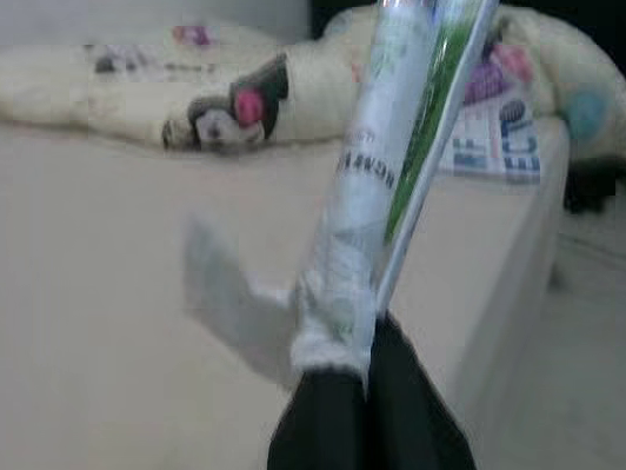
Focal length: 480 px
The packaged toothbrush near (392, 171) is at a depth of 11.0 centimetres.
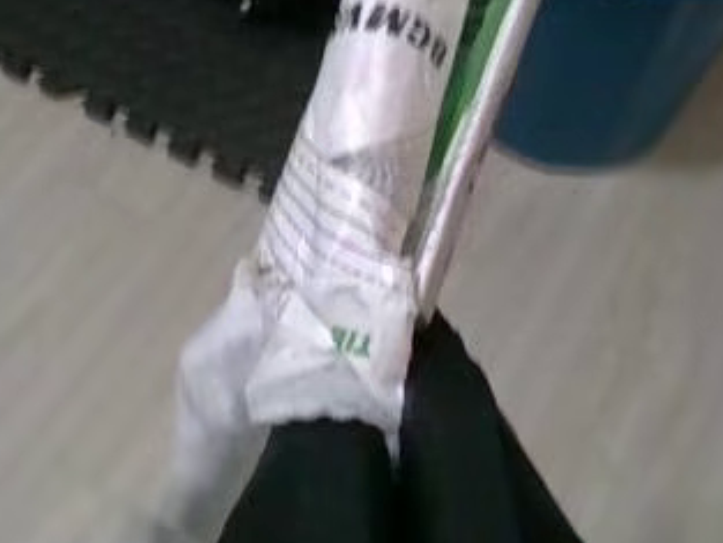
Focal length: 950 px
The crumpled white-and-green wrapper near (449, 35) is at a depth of 9.8 centimetres.
